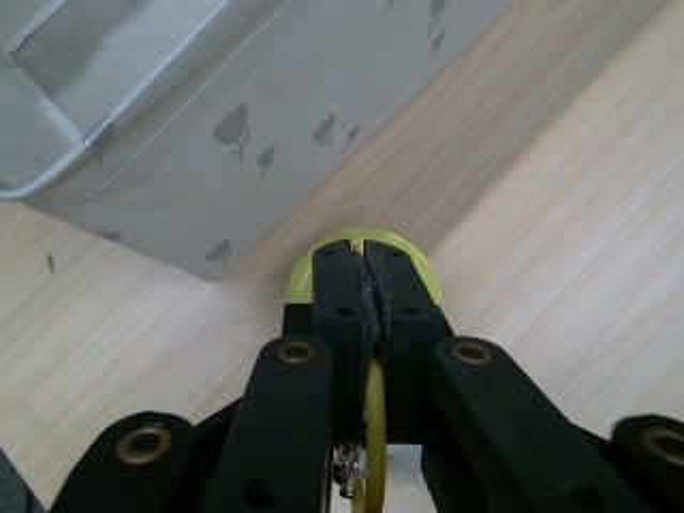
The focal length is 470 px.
Prompt: What's the depth of the point at 614,313 in this frame? In centimeters, please. Leave out the unit.
Response: 30.4

Prompt: What's nearer the camera in this picture, the point at 234,48 or the point at 161,377?
Response: point at 234,48

Prompt: Distance of the point at 60,22 from the lens? In centimeters, please. Leave out the unit.
Response: 36.6

Prompt: What's the as-the-crow-flies distance from the point at 591,366 to the point at 471,65? In centimeters, please. Leave out the unit.
Response: 22.0

Prompt: Camera distance of the point at 41,133? In centimeters, please. Leave out the unit.
Response: 27.2

Prompt: What's the distance from my viewpoint to the point at 471,65? In centimeters, please. Leave out the unit.
Response: 33.8

Prompt: For this image, determine the depth of the point at 591,366. In centimeters, please. Leave out the unit.
Response: 29.9

